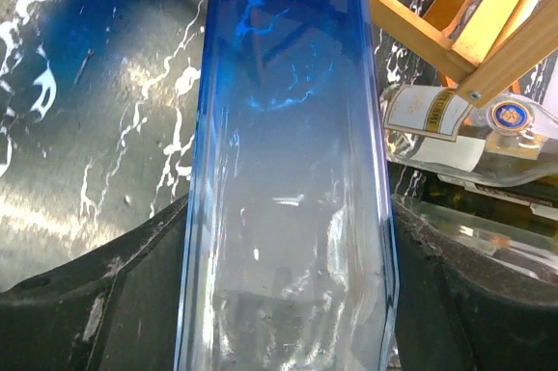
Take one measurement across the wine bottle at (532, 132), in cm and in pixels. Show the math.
Real size ≈ 7.0 cm
Opposite edges: (528, 181), (536, 103)
Size in pixels = √((536 − 528)² + (181 − 103)²) = 78 px
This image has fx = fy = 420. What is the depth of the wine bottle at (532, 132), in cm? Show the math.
Depth = focal length × real size / size in pixels = 420 × 7.0 / 78 = 37.7 cm
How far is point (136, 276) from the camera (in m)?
0.083
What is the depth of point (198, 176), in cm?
11.7
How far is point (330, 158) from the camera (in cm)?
12.3
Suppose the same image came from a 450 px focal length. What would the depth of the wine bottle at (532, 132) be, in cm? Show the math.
Depth = focal length × real size / size in pixels = 450 × 7.0 / 78 = 40.4 cm
